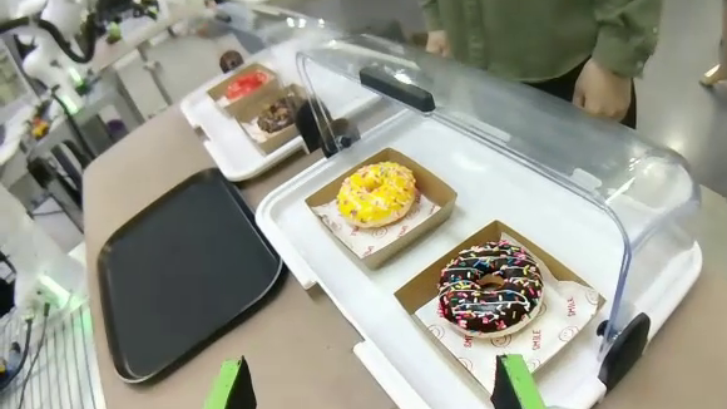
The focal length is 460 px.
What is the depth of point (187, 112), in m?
0.883
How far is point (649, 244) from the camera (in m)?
0.254
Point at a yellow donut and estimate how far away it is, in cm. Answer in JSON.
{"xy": [377, 195], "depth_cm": 50.2}
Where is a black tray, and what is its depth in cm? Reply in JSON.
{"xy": [191, 265], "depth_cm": 56.3}
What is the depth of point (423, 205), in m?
0.512
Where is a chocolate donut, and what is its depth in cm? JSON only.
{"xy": [491, 286], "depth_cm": 38.0}
